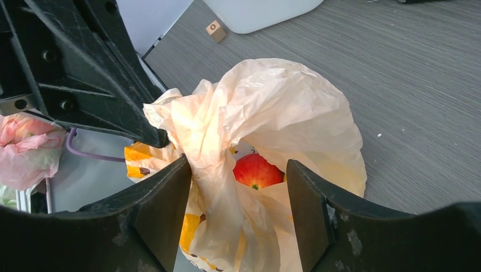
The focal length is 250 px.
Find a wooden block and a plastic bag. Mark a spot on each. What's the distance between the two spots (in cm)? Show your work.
Wooden block: pixel (216, 31), depth ≈ 53.2 cm
Plastic bag: pixel (30, 138), depth ≈ 63.4 cm
Difference across the image ≈ 54.8 cm
Depth difference = 63.4 - 53.2 = 10.2 cm
Total distance = √(difference across the image² + depth difference²) = √(54.8² + 10.2²) = 55.7 cm
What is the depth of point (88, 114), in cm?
15.5
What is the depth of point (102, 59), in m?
0.127
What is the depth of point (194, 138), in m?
0.130
